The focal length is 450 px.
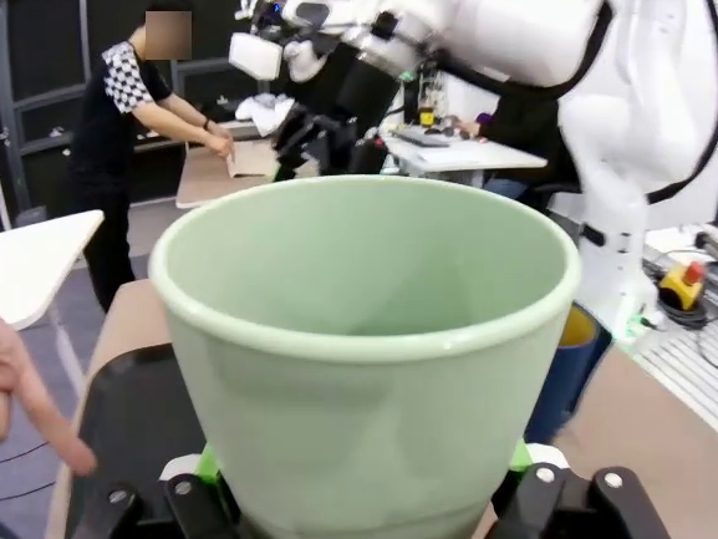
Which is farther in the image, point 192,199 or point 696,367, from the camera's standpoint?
point 192,199

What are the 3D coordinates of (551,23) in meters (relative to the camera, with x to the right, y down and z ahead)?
(0.168, -0.218, 0.331)

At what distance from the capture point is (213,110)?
3814mm

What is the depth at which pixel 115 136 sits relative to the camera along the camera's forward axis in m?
1.57

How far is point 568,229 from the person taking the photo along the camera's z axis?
10.946ft

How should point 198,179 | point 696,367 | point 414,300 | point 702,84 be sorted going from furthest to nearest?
point 198,179 → point 696,367 → point 702,84 → point 414,300

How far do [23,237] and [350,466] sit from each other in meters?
1.20

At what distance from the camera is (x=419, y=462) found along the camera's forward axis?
6.9 centimetres

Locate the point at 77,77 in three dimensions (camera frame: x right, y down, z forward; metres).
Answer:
(-2.688, -1.861, 3.460)

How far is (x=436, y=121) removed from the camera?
2671 mm

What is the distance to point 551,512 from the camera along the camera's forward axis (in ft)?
0.26

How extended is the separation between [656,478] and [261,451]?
14.60 inches

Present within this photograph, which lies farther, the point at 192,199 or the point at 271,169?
the point at 271,169

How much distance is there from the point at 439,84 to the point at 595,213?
4.10 m

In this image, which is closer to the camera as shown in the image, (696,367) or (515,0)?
(515,0)

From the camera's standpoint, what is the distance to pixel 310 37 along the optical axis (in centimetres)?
33.7

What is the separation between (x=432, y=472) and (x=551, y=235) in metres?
0.05

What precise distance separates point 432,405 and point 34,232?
1223 millimetres

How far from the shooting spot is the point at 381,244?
0.431 ft

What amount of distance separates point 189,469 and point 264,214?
0.226 feet

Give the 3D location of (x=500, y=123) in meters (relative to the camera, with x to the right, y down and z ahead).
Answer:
(0.828, -0.859, 2.470)

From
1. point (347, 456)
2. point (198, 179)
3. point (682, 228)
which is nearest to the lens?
point (347, 456)

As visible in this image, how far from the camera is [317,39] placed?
1.098 feet
